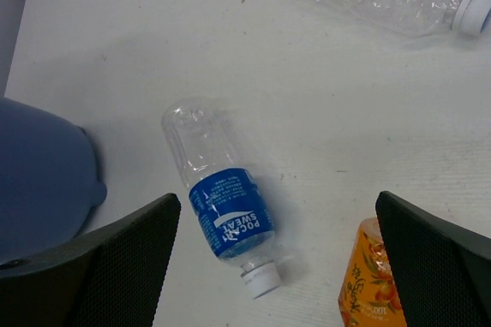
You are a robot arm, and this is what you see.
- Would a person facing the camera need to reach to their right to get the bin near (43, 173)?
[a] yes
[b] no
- a
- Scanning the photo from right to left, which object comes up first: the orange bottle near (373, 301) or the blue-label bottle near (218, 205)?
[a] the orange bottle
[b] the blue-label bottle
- a
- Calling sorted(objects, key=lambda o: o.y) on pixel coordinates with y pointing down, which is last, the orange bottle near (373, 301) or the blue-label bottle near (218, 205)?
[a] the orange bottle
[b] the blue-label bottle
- a
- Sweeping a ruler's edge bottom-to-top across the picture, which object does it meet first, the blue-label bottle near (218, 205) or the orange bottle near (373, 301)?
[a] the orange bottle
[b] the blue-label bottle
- a
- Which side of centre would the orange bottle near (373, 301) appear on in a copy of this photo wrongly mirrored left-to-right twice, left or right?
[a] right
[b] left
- a
